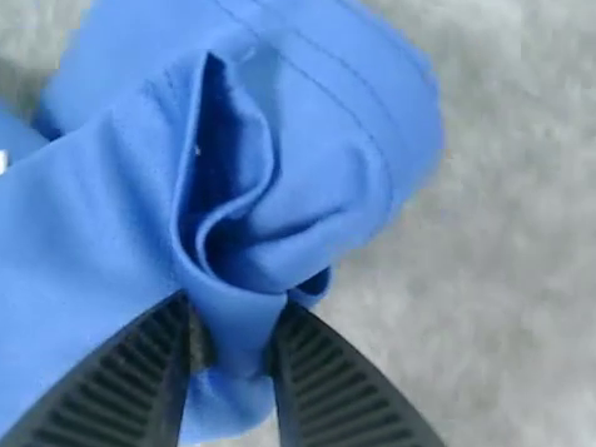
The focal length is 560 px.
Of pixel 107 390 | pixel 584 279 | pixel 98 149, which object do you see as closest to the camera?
pixel 107 390

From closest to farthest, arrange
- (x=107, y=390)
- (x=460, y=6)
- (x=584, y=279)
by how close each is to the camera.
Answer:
(x=107, y=390) → (x=460, y=6) → (x=584, y=279)

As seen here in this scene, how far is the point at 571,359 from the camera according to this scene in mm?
222

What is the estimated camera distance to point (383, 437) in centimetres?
8.9

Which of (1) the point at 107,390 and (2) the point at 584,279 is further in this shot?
(2) the point at 584,279

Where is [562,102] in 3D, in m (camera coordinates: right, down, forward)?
(0.091, -0.042, 0.198)

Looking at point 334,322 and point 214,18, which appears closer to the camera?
point 214,18

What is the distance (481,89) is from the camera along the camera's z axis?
192mm

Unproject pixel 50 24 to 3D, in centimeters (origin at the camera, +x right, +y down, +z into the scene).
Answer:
(-7.4, -5.9, 16.5)

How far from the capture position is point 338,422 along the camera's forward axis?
0.093 meters

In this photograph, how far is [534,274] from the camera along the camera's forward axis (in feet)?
0.694

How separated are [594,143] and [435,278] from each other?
73mm

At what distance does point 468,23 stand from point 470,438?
15.3cm

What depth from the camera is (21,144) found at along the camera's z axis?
142mm

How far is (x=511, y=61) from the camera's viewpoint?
192 millimetres

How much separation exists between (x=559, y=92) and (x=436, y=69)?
0.045m

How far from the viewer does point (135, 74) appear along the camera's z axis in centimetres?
15.1

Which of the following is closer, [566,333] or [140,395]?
[140,395]

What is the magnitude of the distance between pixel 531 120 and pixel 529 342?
8.2 centimetres

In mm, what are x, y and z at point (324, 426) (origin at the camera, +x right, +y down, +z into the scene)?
(4, 32, 92)

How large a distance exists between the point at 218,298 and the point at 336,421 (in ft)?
0.120

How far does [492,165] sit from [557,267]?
47 millimetres

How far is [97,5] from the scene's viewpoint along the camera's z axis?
158mm
